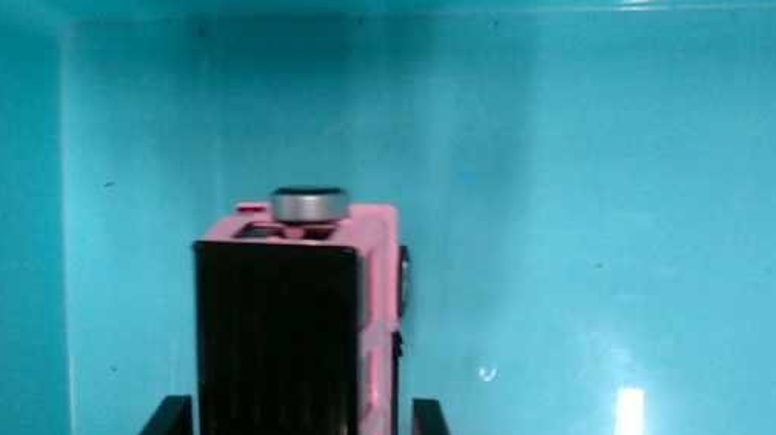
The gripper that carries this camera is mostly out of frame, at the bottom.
fingertips to the jeep located at (294, 380)	4 cm
